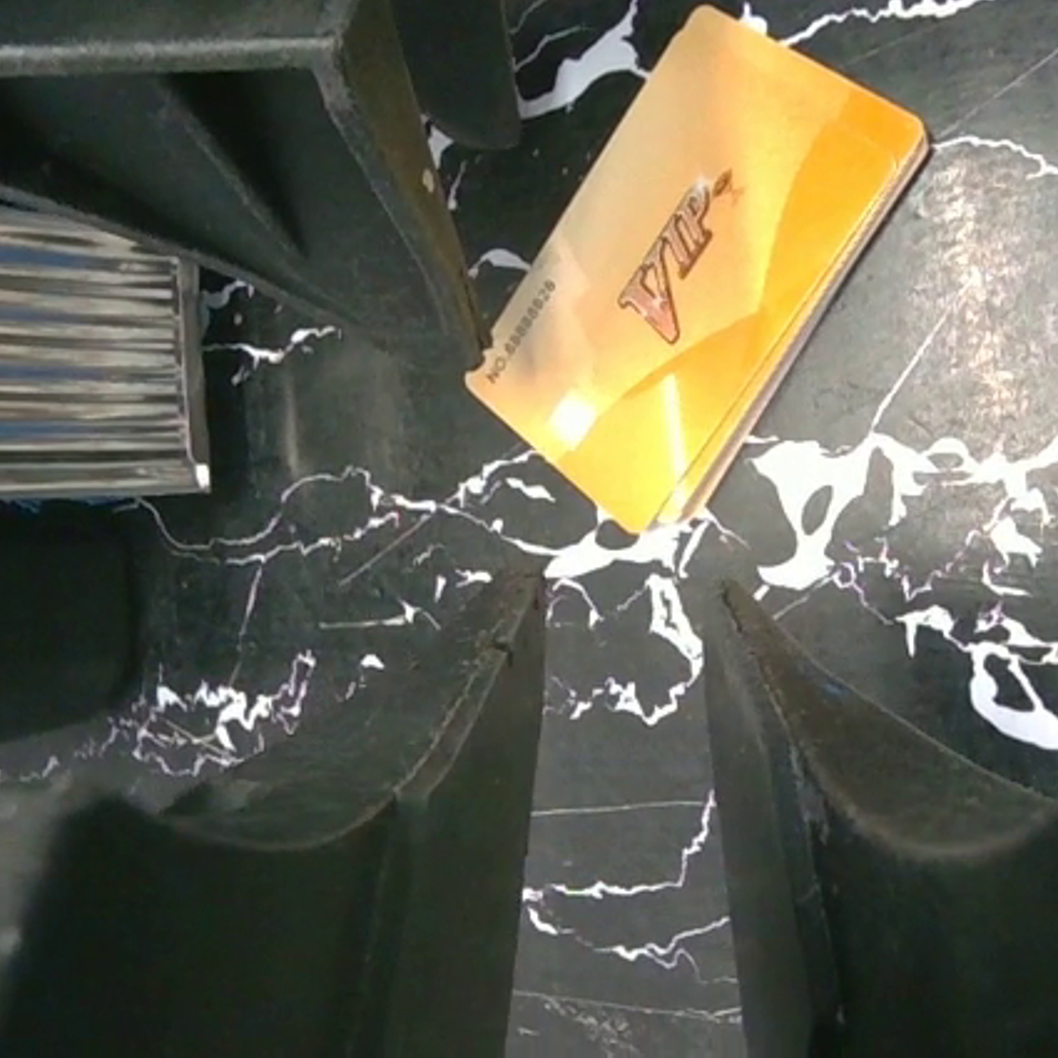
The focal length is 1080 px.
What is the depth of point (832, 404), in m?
0.201
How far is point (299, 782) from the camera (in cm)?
7.7
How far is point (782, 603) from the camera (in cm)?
20.4
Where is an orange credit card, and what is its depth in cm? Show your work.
Pixel: (760, 160)
Edge pixels: (560, 472), (820, 65)
Apparent size = sqrt((820 - 560)^2 + (472 - 65)^2) = 483 px
True size ≈ 9.3 cm
Distance = focal length * true size / apparent size = 1080 * 9.3 / 483 = 20.8 cm
